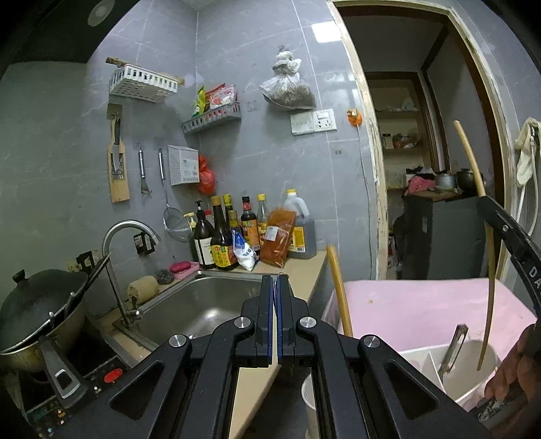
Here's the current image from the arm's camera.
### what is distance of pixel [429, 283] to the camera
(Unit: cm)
About 39.3 centimetres.

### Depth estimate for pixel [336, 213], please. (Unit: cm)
76.0 centimetres from the camera.

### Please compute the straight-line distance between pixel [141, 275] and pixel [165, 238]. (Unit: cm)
17.3 centimetres

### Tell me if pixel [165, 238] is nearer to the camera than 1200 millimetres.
Yes.

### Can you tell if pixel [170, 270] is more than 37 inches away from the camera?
No.

